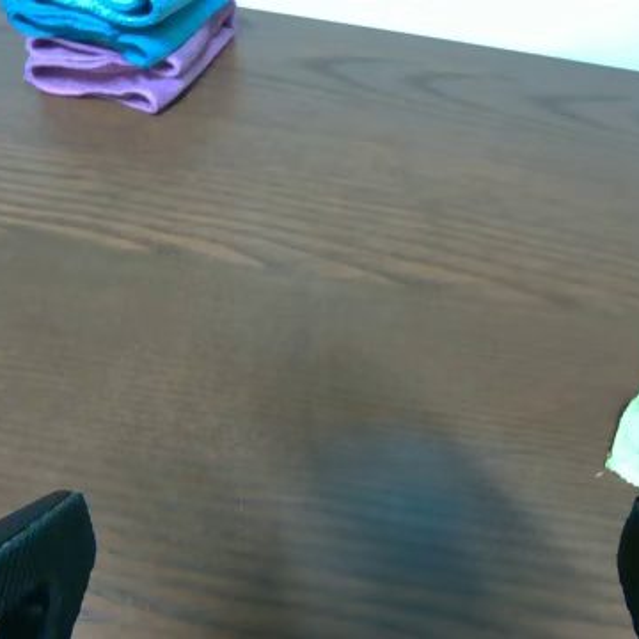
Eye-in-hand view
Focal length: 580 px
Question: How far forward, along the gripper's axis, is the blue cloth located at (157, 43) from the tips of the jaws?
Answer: 35.1 cm

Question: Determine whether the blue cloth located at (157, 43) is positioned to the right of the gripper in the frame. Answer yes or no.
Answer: no

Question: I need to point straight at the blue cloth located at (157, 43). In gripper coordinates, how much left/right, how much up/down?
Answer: left 12.9 cm; up 7.0 cm

